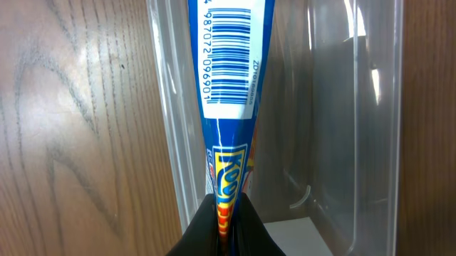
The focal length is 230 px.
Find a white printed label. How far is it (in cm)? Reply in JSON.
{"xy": [230, 18], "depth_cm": 6.7}
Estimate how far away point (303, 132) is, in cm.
23.5
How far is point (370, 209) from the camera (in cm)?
25.5
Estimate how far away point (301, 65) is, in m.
0.22
